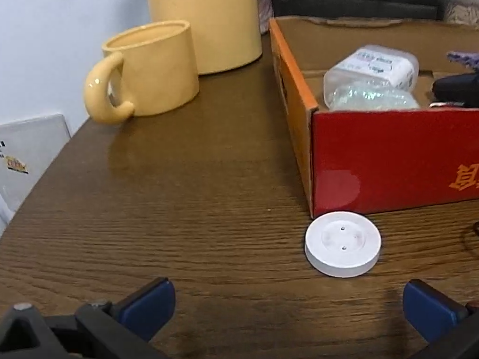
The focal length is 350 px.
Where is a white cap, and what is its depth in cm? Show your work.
Pixel: (342, 242)
Edge pixels: (305, 242), (380, 246)
Apparent size = sqrt((380 - 305)^2 + (246 - 242)^2) = 75 px
Real size ≈ 3.9 cm
Distance from the camera = focal length * real size / apparent size = 350 * 3.9 / 75 = 18.2 cm
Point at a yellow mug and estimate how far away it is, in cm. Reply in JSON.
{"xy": [148, 68], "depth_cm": 29.1}
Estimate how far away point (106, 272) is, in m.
0.18
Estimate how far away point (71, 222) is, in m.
0.21
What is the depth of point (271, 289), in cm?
17.1
